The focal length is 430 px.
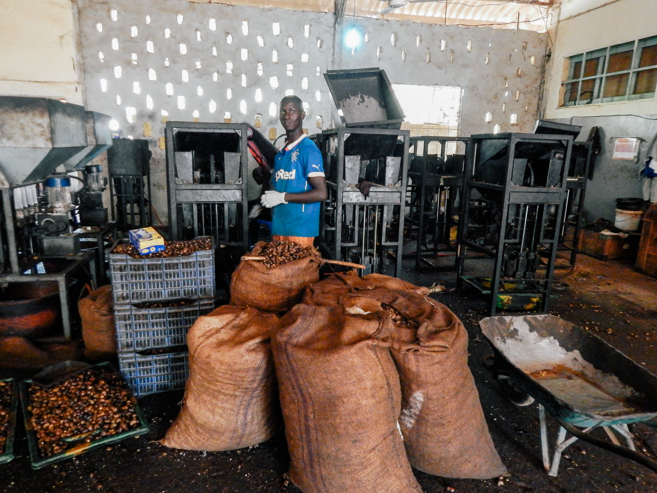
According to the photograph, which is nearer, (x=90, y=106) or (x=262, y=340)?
(x=262, y=340)

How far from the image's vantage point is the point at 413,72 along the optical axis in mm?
8289

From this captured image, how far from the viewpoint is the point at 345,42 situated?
7832mm

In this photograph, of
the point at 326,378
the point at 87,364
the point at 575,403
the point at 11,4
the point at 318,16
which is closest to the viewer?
the point at 326,378

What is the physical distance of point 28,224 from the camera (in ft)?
10.6

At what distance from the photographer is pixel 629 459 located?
198 centimetres

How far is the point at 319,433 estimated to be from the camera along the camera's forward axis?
5.75 feet

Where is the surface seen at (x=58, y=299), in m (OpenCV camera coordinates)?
(-1.96, 0.38, 3.13)

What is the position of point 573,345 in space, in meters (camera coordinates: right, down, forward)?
(1.38, 0.56, 2.43)

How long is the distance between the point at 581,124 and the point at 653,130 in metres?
1.52

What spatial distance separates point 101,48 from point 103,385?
6.48 m

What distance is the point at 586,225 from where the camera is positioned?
744 centimetres

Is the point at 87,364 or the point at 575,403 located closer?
the point at 575,403

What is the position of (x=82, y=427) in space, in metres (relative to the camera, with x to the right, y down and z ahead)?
(-1.23, 0.91, 2.16)

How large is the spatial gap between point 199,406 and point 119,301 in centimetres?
80

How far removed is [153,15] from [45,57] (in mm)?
1765

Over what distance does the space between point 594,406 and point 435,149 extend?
300 inches

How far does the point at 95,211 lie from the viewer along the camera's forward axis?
454cm

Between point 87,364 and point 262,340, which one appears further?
point 87,364

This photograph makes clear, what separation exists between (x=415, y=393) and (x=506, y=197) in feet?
8.01

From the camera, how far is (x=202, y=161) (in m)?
3.77

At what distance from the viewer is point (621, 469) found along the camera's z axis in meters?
2.14

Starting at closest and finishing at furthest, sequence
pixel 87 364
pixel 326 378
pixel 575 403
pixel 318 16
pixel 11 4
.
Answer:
pixel 326 378
pixel 575 403
pixel 87 364
pixel 11 4
pixel 318 16
